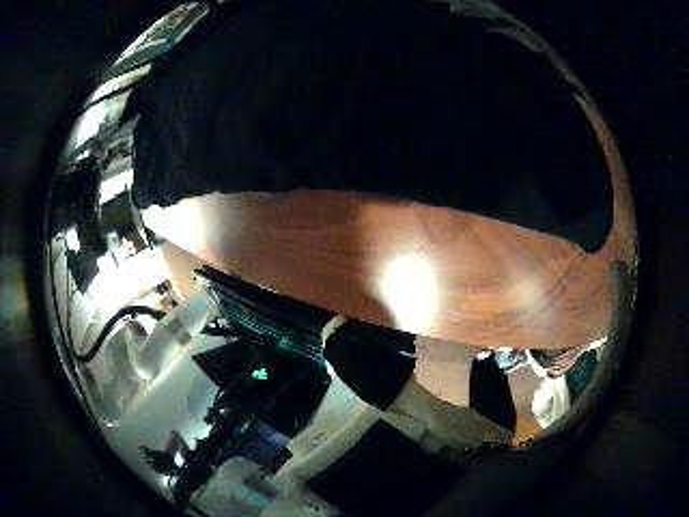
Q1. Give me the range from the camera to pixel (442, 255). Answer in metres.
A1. 0.080 m

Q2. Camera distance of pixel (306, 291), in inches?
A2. 5.3 in

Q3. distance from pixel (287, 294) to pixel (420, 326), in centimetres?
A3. 11.8 cm

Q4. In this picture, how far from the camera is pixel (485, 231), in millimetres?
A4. 65 mm

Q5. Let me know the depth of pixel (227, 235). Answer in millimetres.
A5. 148 mm

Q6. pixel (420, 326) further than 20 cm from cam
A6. No

